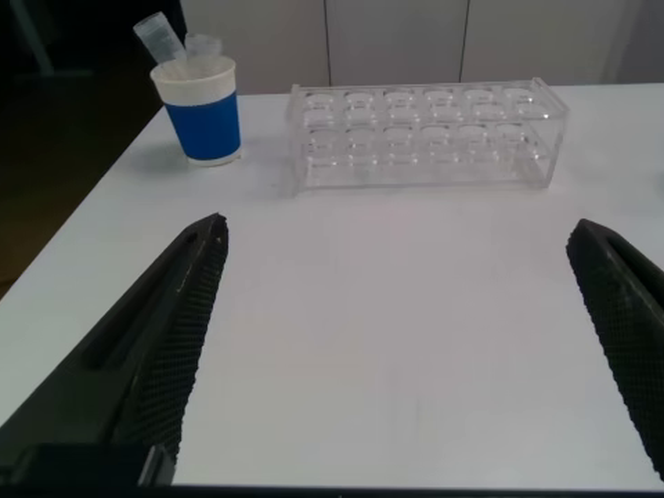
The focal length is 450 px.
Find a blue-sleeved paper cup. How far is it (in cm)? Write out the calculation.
Location: (199, 98)
Opposite edges: (169, 115), (237, 109)
Span in pixels = √((237 - 169)² + (115 - 109)²) = 68 px
Actual span ≈ 6.3 cm
Depth = focal length × actual span / span in pixels = 450 × 6.3 / 68 = 41.7 cm
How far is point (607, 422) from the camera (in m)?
0.241
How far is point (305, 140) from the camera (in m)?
0.393
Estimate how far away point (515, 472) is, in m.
0.222
